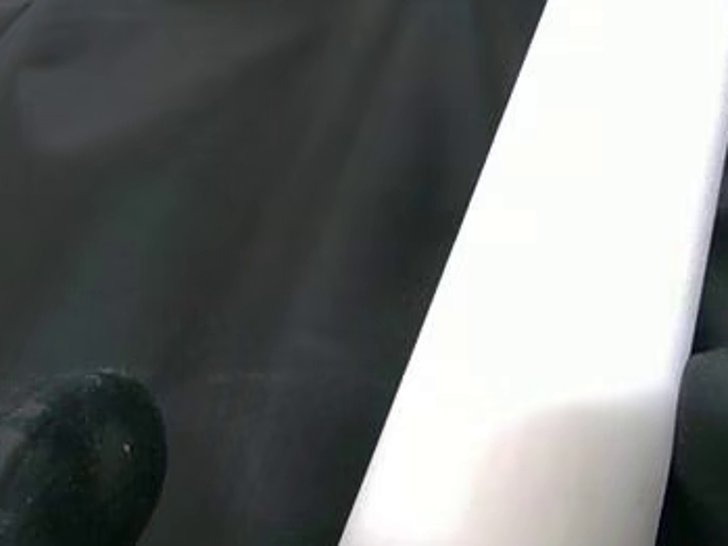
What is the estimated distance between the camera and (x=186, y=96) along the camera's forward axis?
193mm

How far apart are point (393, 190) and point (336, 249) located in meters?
0.015

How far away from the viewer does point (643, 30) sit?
13.3 centimetres

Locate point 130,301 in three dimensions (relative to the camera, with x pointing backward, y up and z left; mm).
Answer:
(-160, -5, 45)

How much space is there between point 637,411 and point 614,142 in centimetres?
4.2

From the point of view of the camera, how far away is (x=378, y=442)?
12.3cm

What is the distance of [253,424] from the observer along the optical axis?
0.131 metres

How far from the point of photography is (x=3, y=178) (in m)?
0.196

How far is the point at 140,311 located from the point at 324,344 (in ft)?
0.135

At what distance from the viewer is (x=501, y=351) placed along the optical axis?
4.23 inches

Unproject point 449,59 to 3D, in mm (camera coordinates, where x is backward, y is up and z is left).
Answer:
(-169, 42, -17)

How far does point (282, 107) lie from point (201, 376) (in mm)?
65

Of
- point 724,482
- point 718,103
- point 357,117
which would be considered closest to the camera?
point 724,482

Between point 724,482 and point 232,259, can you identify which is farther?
point 232,259

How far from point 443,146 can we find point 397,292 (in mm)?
32

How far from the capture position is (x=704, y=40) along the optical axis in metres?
0.128

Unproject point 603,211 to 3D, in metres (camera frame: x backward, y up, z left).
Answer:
(-0.116, 0.008, -0.032)

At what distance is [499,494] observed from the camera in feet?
0.313

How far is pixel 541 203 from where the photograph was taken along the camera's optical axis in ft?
0.395

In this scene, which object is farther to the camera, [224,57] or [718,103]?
[224,57]

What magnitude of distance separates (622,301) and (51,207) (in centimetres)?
12.8

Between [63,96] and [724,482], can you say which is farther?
[63,96]

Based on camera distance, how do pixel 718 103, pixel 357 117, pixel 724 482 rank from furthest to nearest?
pixel 357 117, pixel 718 103, pixel 724 482
